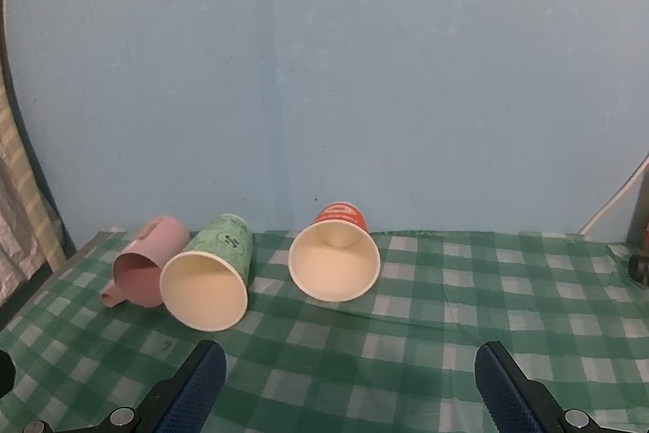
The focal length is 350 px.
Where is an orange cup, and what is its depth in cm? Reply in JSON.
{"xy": [335, 260], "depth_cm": 37.7}
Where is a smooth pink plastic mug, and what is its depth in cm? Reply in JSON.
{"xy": [163, 237], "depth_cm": 35.5}
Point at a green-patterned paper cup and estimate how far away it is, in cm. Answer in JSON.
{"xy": [203, 283], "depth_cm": 33.6}
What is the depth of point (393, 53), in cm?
34.4
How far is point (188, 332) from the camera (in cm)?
31.6
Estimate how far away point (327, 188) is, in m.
0.446
